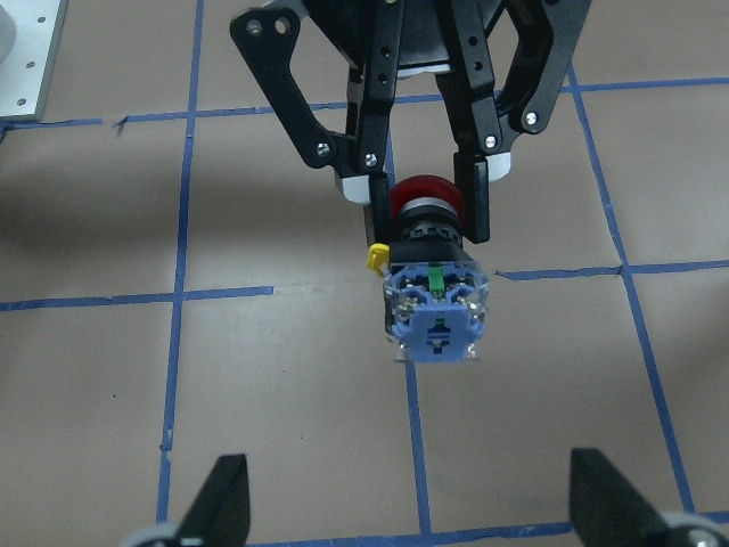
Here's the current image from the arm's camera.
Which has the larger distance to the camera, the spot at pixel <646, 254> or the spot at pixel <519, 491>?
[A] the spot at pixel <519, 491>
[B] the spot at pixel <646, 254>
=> B
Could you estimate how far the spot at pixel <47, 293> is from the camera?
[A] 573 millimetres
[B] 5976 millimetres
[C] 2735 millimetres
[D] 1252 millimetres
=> A
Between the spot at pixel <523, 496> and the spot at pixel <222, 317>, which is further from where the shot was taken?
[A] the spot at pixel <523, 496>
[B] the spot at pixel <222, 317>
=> B
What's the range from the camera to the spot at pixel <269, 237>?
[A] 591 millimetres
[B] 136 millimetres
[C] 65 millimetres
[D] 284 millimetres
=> A
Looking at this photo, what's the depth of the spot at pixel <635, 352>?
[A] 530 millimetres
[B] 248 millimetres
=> A
